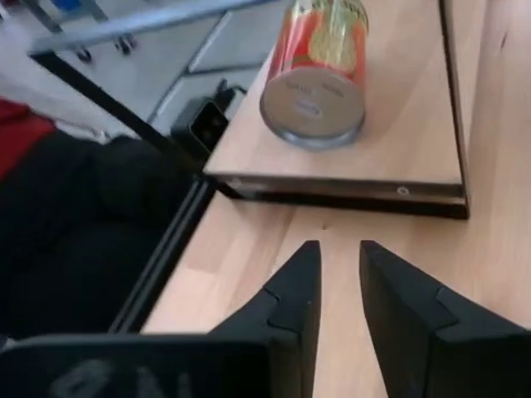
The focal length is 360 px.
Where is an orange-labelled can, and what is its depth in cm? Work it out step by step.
Location: (313, 111)
Opposite edges: (269, 72), (364, 75)
Apparent size = √((364 − 269)² + (75 − 72)²) = 95 px
True size ≈ 6.2 cm
Distance = focal length × true size ÷ apparent size = 360 × 6.2 ÷ 95 = 23.5 cm
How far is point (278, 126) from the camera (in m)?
0.265
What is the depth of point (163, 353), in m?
0.033
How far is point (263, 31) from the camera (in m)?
2.255
